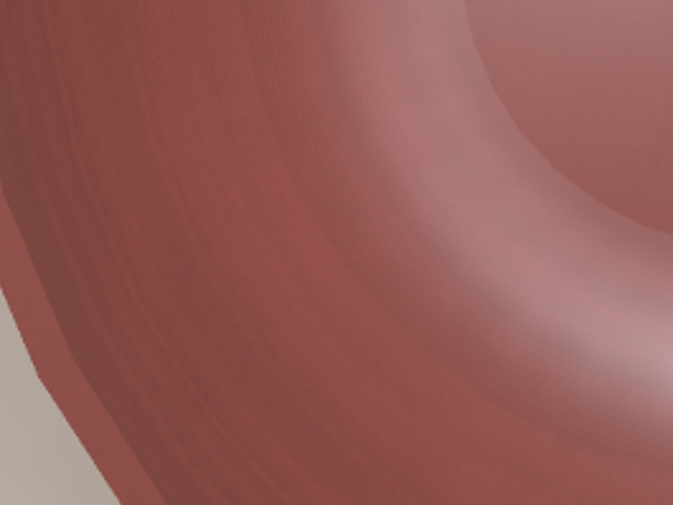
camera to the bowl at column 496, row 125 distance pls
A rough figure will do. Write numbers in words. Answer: fourteen centimetres
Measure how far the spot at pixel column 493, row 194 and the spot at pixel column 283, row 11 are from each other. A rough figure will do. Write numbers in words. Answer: three centimetres
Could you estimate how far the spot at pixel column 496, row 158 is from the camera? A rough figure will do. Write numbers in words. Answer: fourteen centimetres
